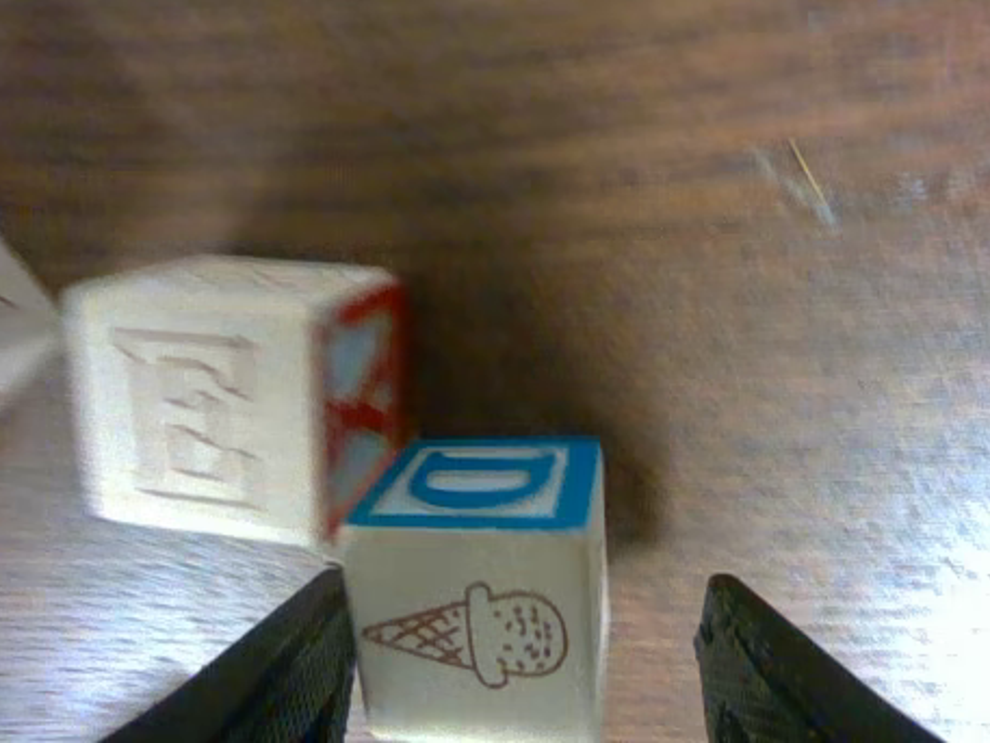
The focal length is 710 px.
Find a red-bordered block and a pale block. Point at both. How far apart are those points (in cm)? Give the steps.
Red-bordered block: at (365, 334), depth ≈ 9.6 cm
Pale block: at (475, 566), depth ≈ 8.0 cm
Difference in the image plane ≈ 3.1 cm
Depth difference = 9.6 - 8.0 = 1.6 cm
Distance = sqrt(difference in the image plane^2 + depth difference^2) = sqrt(3.1^2 + 1.6^2) = 3.5 cm
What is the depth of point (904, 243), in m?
0.098
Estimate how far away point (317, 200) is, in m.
0.110
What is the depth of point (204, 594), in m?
0.130
